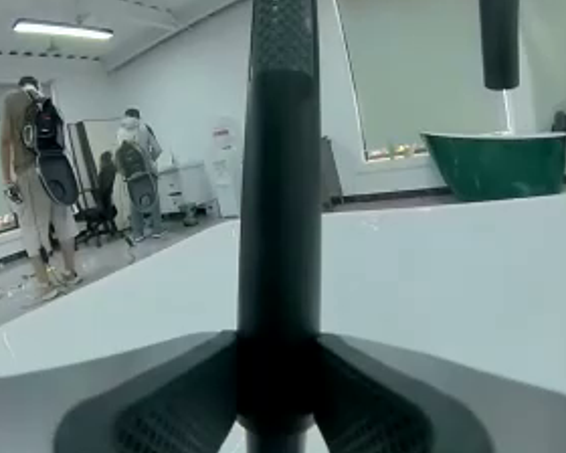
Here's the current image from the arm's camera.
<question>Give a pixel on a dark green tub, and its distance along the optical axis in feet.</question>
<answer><500, 164>, 7.3 ft</answer>
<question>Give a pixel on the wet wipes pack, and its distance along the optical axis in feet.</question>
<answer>not visible</answer>
